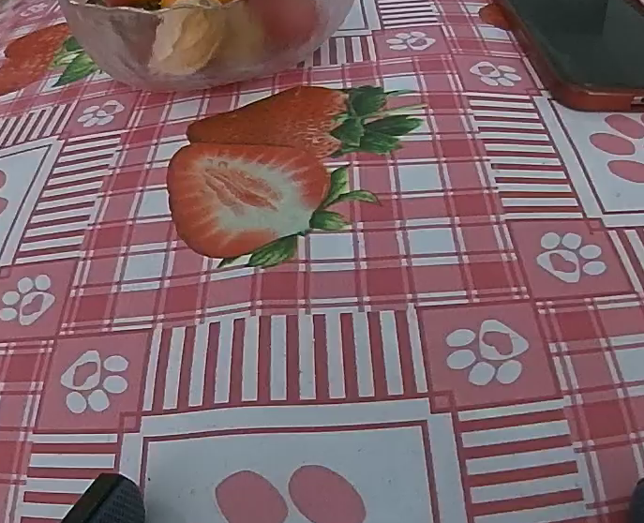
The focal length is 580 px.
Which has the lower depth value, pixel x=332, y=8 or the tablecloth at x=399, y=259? The tablecloth at x=399, y=259.
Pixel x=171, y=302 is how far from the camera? 5.8 inches.
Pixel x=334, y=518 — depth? 4.2 inches.
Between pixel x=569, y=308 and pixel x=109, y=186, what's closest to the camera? Pixel x=569, y=308.
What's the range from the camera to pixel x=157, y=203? 6.8 inches.
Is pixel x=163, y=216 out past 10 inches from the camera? No.
